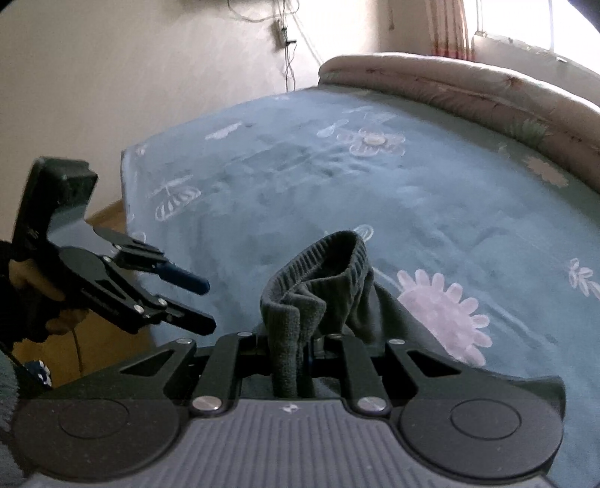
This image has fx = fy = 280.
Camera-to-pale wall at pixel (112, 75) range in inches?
37.8 inches.
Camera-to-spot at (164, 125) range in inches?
51.1 inches.
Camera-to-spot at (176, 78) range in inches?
46.6 inches.
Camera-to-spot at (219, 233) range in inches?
16.4 inches.
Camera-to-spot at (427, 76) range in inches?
30.3 inches.
